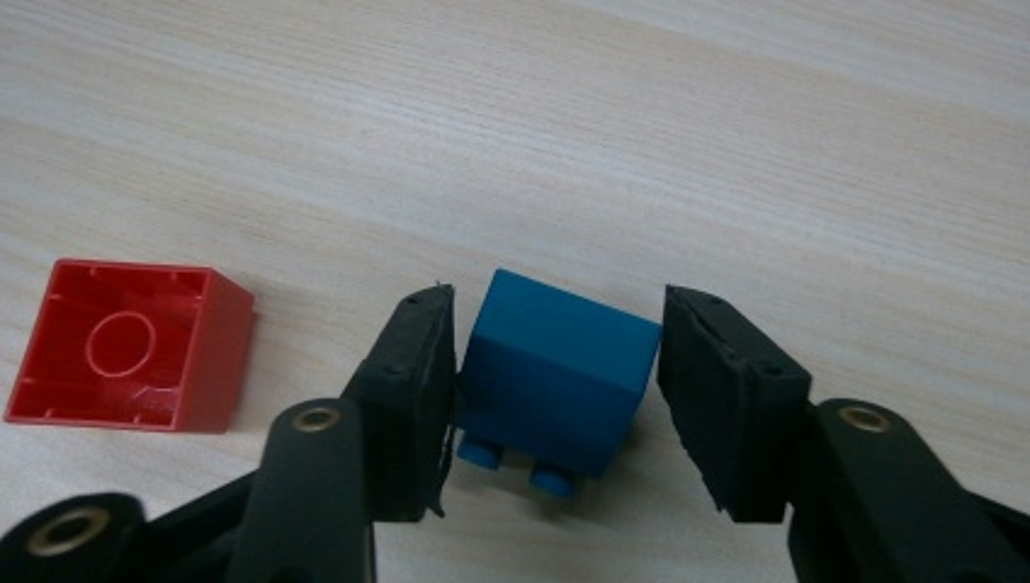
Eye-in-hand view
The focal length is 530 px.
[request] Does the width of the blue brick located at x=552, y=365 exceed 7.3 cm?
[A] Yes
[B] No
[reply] B
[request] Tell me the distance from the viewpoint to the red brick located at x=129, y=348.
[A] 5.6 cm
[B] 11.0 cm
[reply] B
